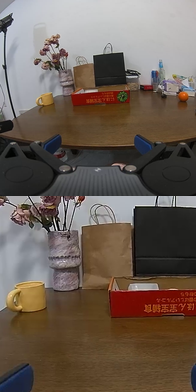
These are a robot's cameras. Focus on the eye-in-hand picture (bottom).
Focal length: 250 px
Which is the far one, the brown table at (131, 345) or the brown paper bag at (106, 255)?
Probably the brown paper bag.
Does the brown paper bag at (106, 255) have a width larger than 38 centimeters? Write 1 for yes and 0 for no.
0
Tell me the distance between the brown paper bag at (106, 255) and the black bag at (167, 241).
That's roughly 24.4 centimeters.
